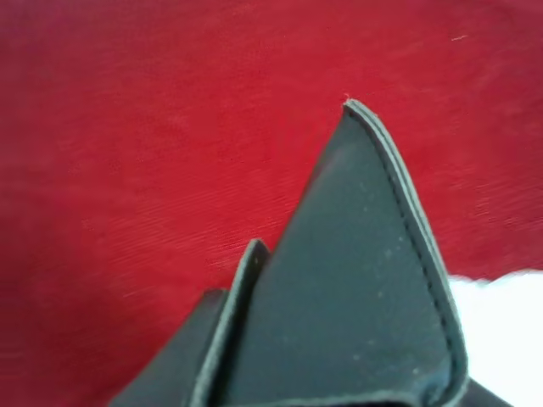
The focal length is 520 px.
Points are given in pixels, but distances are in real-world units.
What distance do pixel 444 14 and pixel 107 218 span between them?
0.29m

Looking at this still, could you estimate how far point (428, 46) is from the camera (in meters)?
0.40

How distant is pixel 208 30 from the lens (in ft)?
1.29

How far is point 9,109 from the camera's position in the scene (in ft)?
1.21

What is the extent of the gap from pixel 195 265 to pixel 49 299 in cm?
9.6

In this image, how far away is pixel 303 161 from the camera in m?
0.37

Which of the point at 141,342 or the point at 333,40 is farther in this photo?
the point at 333,40

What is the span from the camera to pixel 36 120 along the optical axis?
36.8 cm

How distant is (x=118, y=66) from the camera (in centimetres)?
38.1

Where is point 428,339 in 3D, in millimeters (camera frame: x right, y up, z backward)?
(24, -21, -81)

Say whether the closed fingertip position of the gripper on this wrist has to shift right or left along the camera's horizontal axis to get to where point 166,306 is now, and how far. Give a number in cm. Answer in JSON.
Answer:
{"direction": "left", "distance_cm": 7.4}

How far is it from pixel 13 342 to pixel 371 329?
0.32 metres

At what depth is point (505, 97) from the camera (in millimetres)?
387

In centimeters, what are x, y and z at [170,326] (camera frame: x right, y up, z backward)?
(-6.7, -7.9, -33.7)

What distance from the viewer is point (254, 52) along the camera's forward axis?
389 mm

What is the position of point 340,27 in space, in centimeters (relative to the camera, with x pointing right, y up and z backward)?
(5.1, 13.5, -39.8)

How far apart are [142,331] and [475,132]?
0.27m

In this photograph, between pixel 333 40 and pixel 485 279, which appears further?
pixel 333 40

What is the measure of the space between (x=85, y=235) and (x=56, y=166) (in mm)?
54

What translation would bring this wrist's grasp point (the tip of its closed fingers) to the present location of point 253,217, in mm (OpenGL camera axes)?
(-18, 19, -236)

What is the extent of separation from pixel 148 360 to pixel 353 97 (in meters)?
0.23

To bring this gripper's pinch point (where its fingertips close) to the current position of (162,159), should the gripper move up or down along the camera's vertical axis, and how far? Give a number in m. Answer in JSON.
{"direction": "up", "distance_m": 0.059}

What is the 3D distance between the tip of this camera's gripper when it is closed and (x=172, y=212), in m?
0.25

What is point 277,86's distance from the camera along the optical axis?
38.2 cm

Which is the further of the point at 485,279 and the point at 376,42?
the point at 376,42
